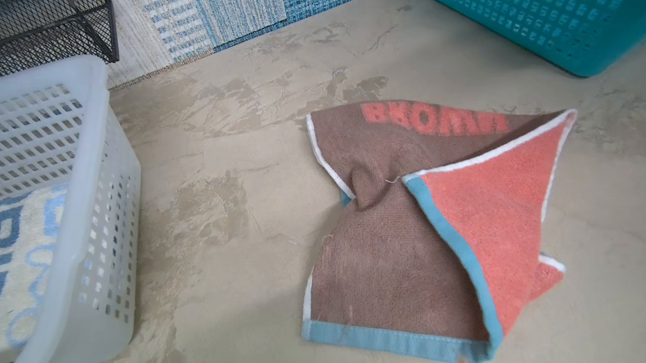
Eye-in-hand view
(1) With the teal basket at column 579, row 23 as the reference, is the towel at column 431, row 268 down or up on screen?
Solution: Down.
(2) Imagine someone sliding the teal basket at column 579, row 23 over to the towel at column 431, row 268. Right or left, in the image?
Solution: Left.
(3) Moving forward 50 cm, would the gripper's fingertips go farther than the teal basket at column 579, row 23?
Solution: Yes.
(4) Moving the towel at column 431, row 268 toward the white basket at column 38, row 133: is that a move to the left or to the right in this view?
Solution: Left.
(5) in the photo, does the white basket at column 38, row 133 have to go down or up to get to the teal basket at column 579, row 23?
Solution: Up.
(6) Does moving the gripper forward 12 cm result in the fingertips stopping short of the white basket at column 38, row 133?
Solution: Yes.
